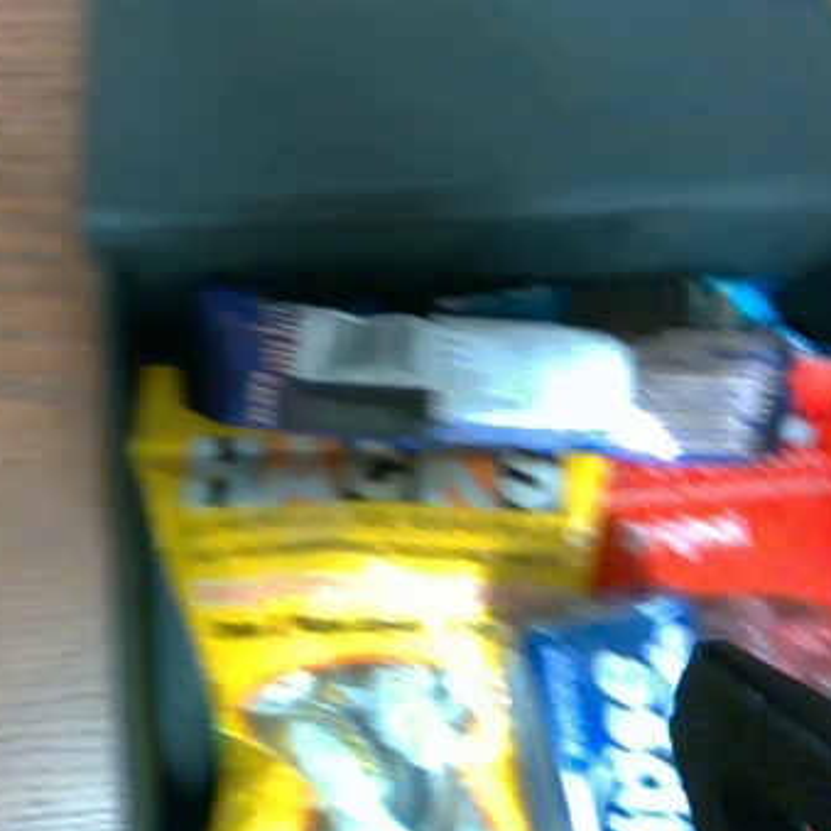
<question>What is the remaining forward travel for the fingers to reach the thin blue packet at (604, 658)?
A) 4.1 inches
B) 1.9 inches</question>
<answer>B</answer>
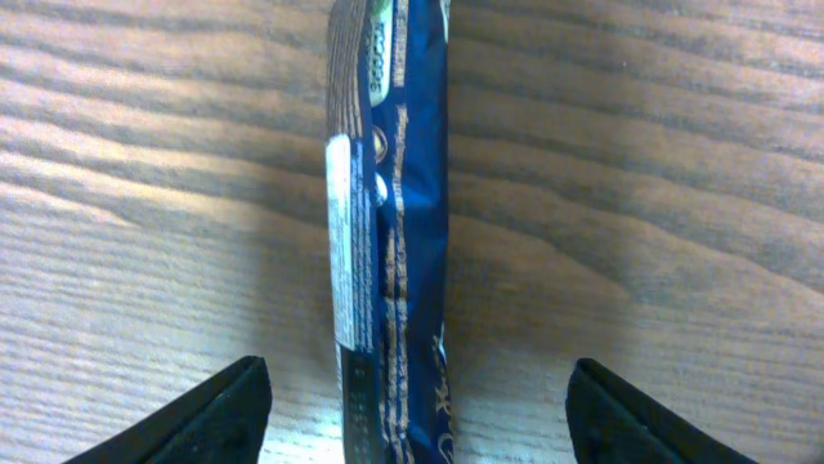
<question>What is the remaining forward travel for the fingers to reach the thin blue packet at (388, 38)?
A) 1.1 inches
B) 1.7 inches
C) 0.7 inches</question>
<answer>C</answer>
